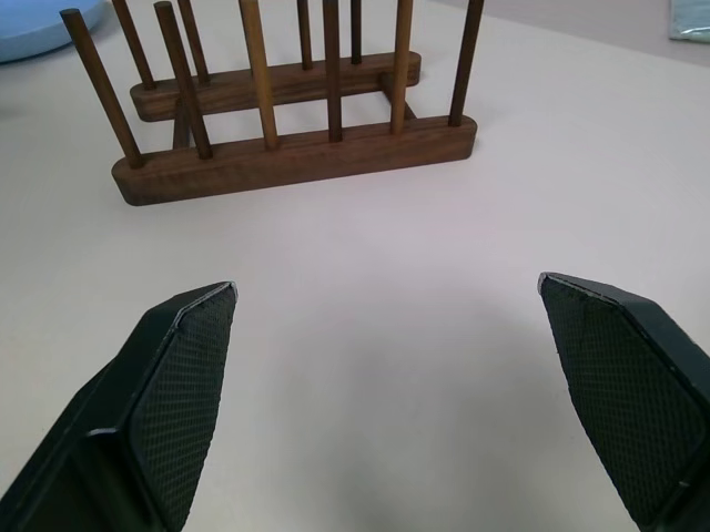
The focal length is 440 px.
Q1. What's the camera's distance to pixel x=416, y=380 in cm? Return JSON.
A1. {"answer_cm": 16.4}

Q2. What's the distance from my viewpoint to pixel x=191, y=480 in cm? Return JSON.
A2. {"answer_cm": 7.3}

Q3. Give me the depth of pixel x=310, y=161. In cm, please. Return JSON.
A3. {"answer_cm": 25.3}

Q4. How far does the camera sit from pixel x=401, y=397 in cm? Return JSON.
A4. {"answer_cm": 16.1}

